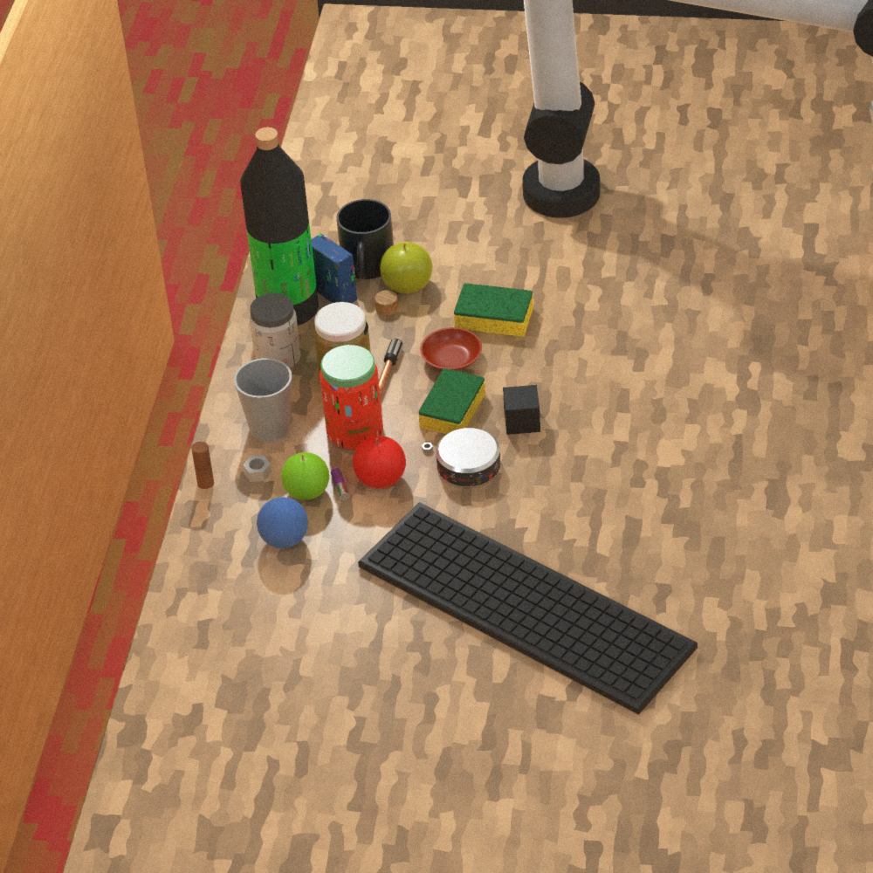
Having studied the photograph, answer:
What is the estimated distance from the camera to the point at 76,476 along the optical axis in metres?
4.24

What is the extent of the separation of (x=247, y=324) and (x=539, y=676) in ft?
2.58

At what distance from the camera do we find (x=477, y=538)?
331.5 cm

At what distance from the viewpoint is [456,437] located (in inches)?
134.85

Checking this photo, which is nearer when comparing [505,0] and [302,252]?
[302,252]

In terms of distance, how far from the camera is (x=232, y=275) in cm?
497.3

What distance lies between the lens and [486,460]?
133.51 inches

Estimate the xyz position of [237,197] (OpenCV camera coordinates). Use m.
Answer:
(-0.398, -0.479, 5.146)

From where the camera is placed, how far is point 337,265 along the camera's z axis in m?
3.62

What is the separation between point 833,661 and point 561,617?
1.113ft

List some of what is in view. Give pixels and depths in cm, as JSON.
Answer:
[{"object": "cylinder", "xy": [202, 464], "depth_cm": 339.9}, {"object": "box", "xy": [333, 271], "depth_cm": 363.6}]

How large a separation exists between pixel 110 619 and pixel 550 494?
3.958 ft

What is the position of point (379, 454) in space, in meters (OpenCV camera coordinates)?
(-0.075, 0.023, 3.371)

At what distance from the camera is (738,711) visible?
10.193 feet

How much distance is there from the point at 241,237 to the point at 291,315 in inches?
60.88

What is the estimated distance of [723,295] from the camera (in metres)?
3.66

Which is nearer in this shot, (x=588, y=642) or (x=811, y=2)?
(x=588, y=642)
